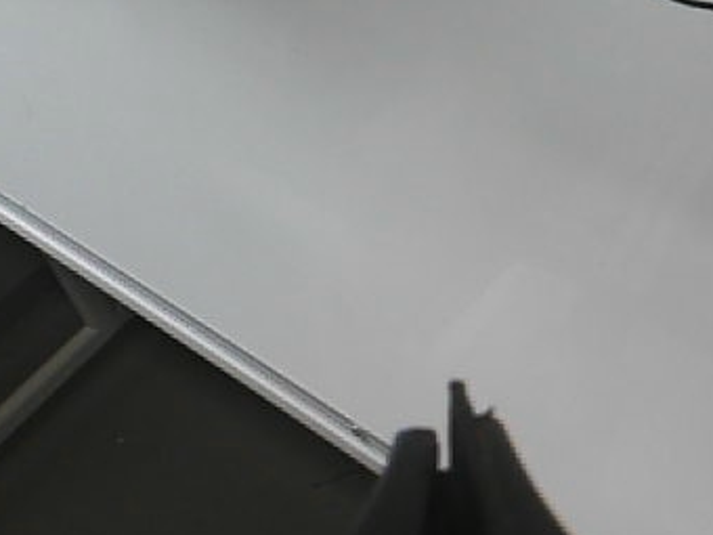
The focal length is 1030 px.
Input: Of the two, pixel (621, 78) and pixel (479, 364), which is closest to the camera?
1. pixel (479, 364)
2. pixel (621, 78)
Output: 2
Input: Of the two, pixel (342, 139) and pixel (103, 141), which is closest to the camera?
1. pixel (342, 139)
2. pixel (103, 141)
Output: 1
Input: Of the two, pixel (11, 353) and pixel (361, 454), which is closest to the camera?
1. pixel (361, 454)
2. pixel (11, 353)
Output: 1
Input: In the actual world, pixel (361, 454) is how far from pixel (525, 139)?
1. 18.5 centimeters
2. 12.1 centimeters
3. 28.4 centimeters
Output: 1
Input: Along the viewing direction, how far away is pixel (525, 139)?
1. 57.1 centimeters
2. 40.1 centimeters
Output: 2
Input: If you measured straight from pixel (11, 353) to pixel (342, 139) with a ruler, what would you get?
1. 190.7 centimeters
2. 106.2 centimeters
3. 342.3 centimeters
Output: 2
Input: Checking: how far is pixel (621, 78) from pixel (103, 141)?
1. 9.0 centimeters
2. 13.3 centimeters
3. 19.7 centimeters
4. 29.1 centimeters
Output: 4
